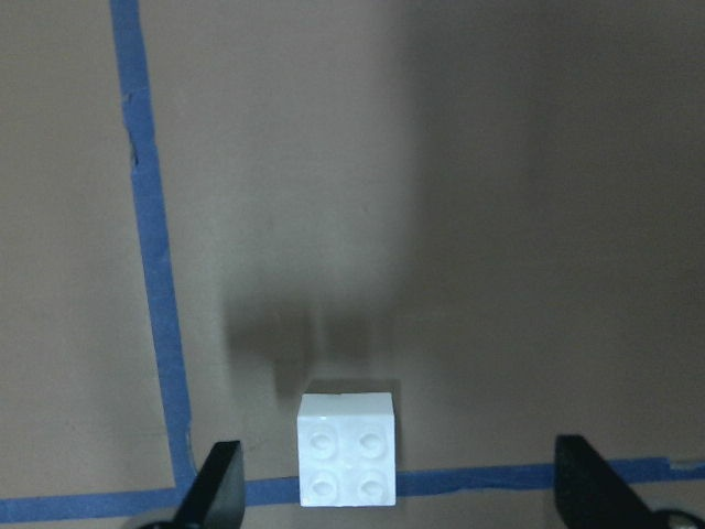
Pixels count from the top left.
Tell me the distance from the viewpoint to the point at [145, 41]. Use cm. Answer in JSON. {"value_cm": 17.3}
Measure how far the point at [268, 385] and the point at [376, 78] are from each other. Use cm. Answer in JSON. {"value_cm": 11.6}
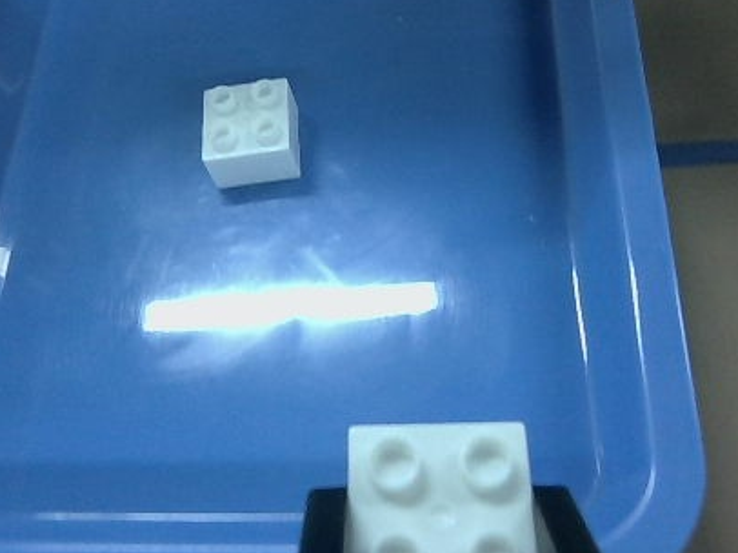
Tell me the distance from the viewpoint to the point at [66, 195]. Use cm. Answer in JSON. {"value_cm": 32.7}
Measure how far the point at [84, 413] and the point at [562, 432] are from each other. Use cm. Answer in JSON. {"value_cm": 15.6}
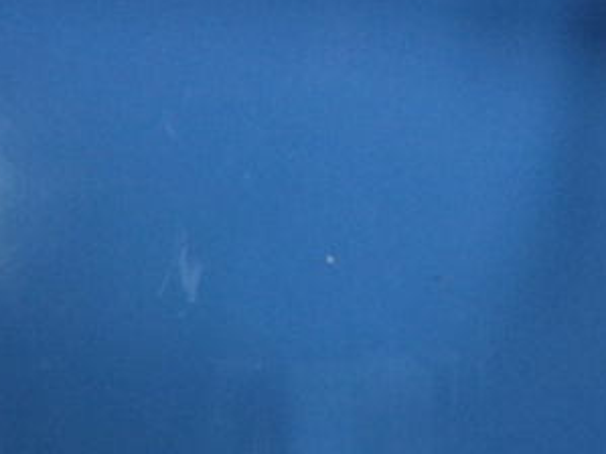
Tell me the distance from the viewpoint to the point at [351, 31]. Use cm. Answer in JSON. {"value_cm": 18.2}
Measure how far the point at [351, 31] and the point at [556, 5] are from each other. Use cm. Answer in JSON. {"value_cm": 4.1}
